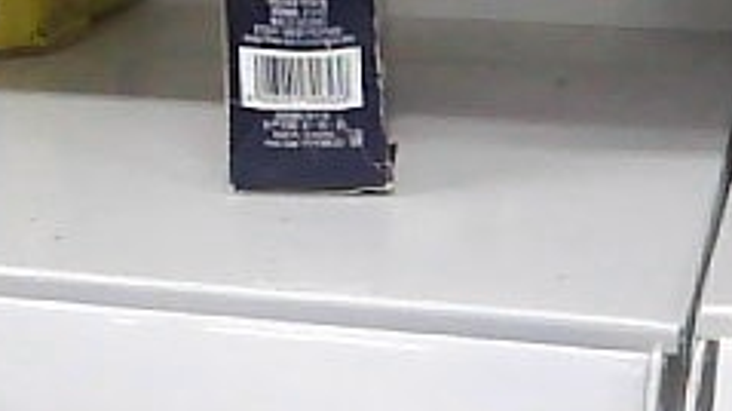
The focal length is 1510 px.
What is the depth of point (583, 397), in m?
0.32
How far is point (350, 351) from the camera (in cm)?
32.7
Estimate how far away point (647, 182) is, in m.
0.42
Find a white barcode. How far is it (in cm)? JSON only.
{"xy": [274, 78], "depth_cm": 38.7}
